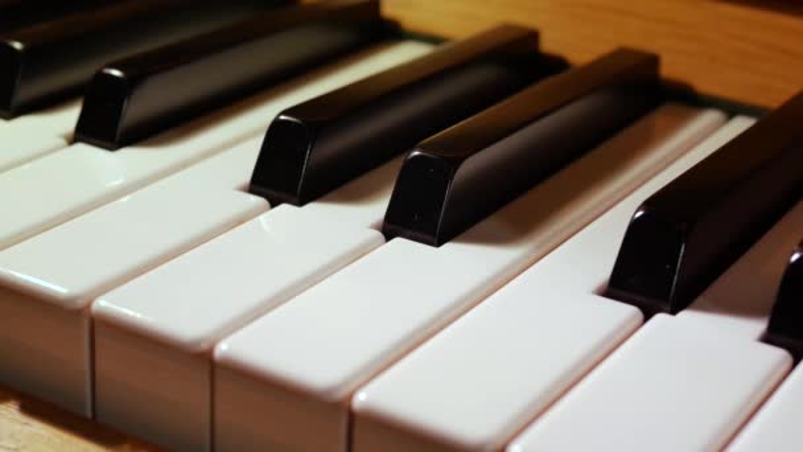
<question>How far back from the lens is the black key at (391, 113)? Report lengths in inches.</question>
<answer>13.6in.</answer>
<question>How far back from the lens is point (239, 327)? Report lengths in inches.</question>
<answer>11.2in.</answer>
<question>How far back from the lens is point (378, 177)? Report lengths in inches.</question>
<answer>13.2in.</answer>
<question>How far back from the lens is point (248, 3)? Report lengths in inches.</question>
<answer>16.0in.</answer>
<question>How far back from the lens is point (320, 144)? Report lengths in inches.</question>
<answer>13.0in.</answer>
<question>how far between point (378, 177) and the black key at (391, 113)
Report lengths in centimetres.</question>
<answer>1.5cm.</answer>
